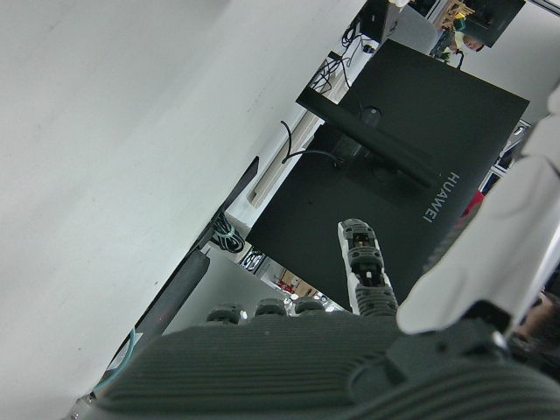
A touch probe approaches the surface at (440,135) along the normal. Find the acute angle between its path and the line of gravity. 83 deg
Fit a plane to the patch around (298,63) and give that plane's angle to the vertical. 90 deg
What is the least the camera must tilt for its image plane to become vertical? 10 deg
